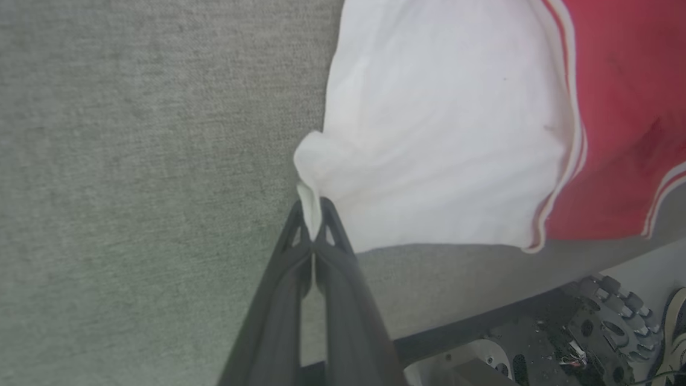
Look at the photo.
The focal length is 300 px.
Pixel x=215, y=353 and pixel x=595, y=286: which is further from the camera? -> pixel x=595, y=286
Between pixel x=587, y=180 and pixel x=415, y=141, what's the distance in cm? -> 11.8 cm
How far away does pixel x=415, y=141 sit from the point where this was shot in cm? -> 13.4 cm
